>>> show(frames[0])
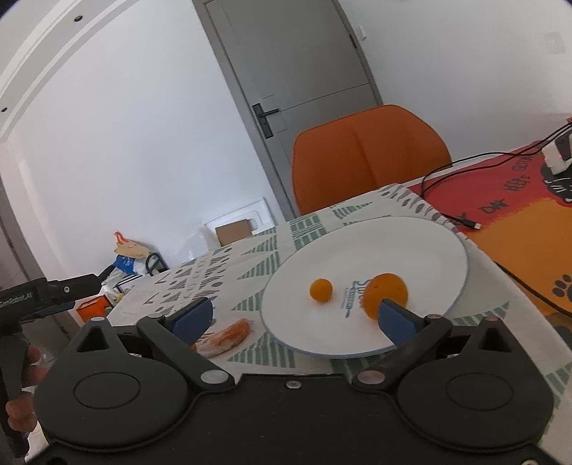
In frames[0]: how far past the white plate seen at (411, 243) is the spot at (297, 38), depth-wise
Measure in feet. 3.6 feet
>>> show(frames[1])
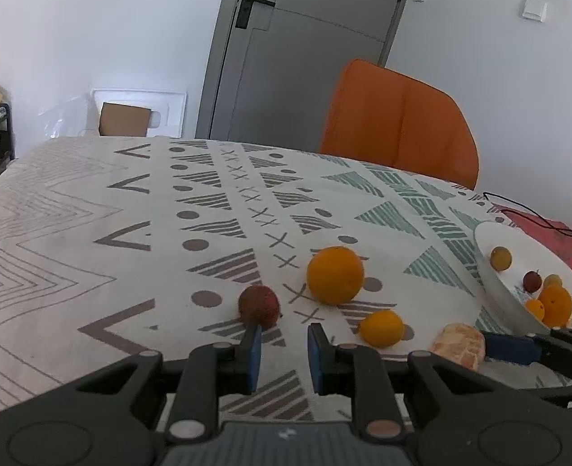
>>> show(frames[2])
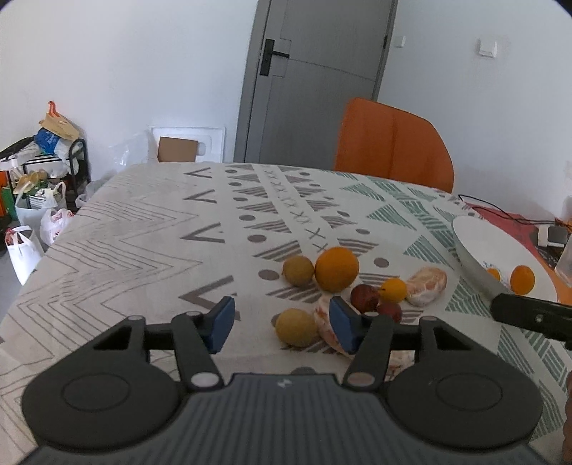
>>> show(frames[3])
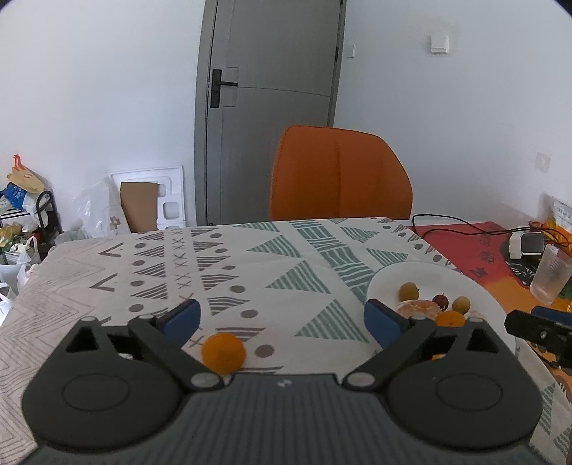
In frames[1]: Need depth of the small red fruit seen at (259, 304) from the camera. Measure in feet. 0.6 feet
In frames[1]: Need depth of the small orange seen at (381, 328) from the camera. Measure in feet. 0.6 feet
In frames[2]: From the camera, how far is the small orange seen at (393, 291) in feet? 0.7 feet
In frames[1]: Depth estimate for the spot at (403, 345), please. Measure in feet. 0.7 feet
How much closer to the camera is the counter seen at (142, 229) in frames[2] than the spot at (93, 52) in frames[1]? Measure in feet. 3.0 feet
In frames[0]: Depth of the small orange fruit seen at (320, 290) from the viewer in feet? 0.9 feet
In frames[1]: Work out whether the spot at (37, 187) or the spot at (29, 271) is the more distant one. the spot at (37, 187)
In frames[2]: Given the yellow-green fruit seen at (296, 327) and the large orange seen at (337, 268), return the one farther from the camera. the large orange
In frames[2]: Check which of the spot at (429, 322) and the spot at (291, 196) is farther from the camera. the spot at (291, 196)
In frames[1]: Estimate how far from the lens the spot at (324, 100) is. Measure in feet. 5.3 feet
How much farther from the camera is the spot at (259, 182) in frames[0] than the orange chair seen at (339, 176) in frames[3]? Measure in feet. 3.1 feet
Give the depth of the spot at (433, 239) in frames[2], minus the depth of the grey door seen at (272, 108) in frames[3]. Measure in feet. -3.7 feet
